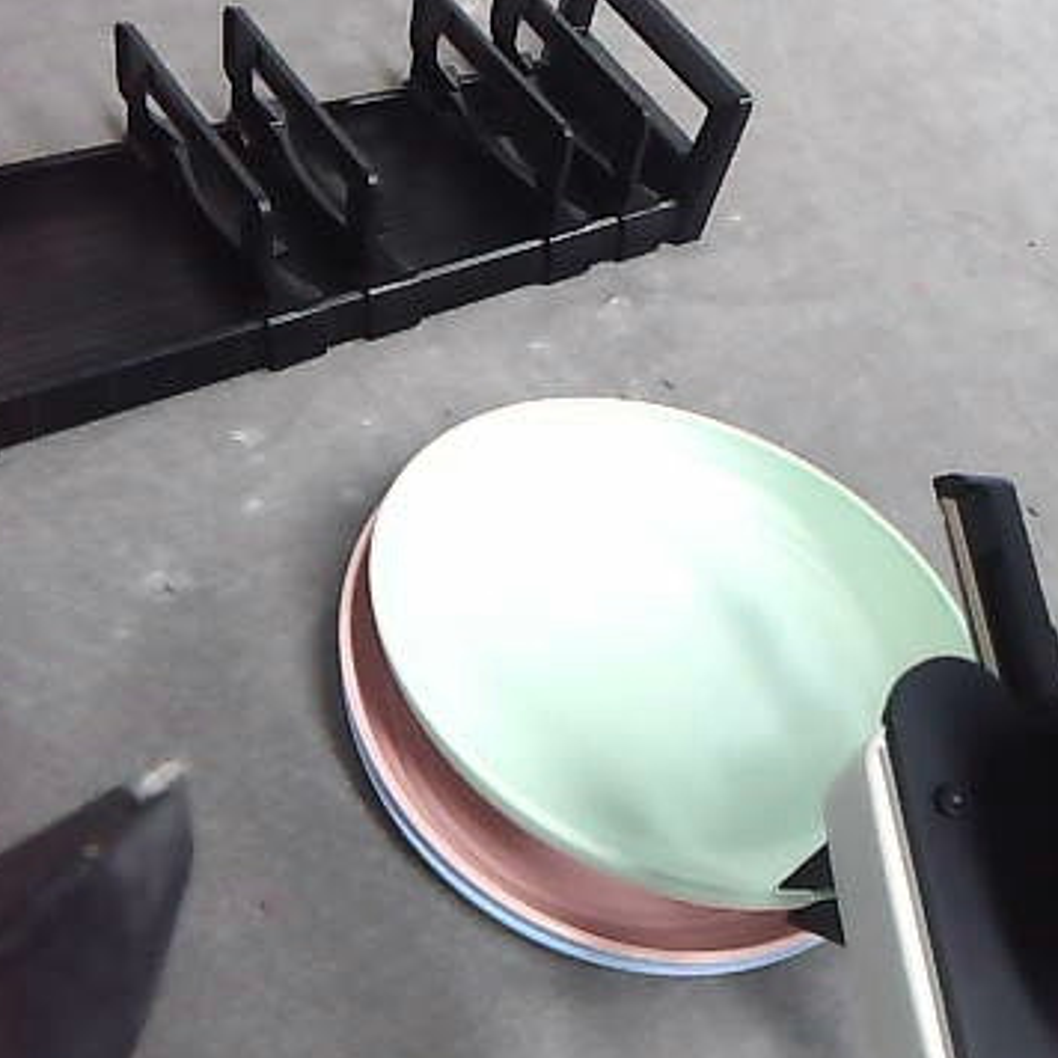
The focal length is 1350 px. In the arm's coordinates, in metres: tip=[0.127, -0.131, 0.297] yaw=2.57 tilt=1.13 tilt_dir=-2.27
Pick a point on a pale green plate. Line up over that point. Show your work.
Pale green plate: pixel (646, 622)
Spot straight below the gripper: below the picture
Gap right in the picture ≈ 0.056 m
Gap up in the picture ≈ 0.213 m
Picture right, in the arm's axes = (cos(yaw), sin(yaw)) = (cos(2.57), sin(2.57)) = (-0.841, 0.541)
Picture up, in the arm's axes = (-sin(yaw), cos(yaw)) = (-0.541, -0.841)
Move = gap right · picture right + gap up · picture up = 0.056 · (-0.841, 0.541) + 0.213 · (-0.541, -0.841) = (-0.162, -0.149) m
Target = tip + move = (0.127, -0.131) + (-0.162, -0.149) = (-0.035, -0.280) m
Distance to move = √((-0.162)² + (-0.149)²) = 0.220 m
Lined up before the move (within 0.02 m)? 0.220 ≥ 0.02, so no
